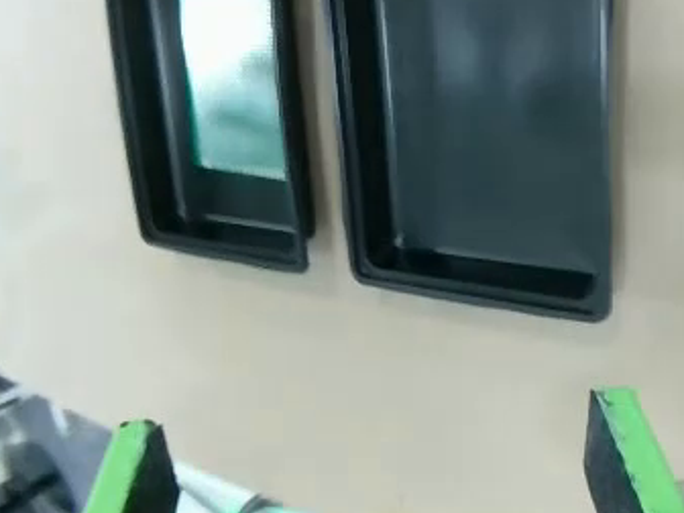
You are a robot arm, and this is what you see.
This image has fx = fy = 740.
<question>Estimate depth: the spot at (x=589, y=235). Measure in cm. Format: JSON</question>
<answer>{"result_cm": 32.9}</answer>
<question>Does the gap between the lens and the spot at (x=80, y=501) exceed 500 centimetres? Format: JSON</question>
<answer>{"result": false}</answer>
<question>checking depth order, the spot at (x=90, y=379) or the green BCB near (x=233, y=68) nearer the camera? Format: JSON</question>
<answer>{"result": "green BCB near (x=233, y=68)"}</answer>
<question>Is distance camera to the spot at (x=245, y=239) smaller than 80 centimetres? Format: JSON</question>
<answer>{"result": true}</answer>
